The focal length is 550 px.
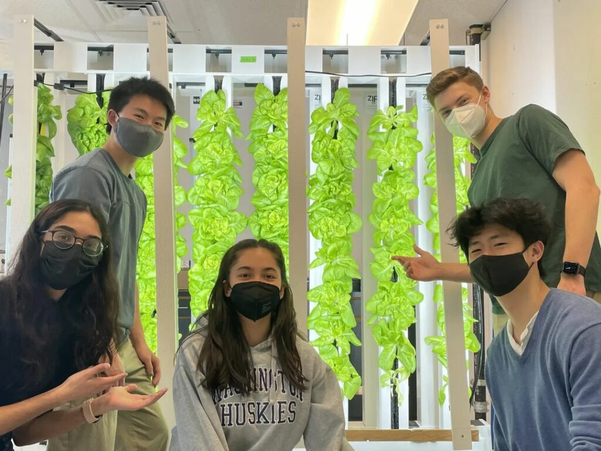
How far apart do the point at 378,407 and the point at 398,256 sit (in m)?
1.03

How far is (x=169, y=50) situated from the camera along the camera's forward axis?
2520 millimetres

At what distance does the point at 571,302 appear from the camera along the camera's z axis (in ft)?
4.41

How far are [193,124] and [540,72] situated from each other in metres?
2.60

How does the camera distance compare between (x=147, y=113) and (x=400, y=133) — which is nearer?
(x=147, y=113)

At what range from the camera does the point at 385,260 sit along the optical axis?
7.97 ft

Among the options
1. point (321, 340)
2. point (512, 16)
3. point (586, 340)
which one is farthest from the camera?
point (512, 16)

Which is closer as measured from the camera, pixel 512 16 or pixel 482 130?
pixel 482 130

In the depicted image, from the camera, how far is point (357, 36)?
3066mm

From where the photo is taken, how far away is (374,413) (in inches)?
109

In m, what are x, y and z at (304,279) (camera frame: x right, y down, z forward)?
(0.01, 0.21, 2.13)

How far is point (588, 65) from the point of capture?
225 centimetres

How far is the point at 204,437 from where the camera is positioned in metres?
1.59

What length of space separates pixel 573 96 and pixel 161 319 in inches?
78.9

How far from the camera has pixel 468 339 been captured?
2.49 meters

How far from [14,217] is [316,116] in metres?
1.32

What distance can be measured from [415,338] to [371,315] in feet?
2.22

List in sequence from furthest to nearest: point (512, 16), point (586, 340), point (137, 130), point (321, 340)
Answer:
1. point (512, 16)
2. point (321, 340)
3. point (137, 130)
4. point (586, 340)

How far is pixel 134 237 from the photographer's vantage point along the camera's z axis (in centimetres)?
196

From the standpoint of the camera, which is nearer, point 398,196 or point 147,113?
point 147,113

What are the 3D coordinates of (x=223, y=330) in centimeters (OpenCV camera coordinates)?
(-25, 34, 174)

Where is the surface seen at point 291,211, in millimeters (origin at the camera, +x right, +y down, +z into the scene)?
(-33, -54, 2145)

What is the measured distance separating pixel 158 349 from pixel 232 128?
1.00 metres
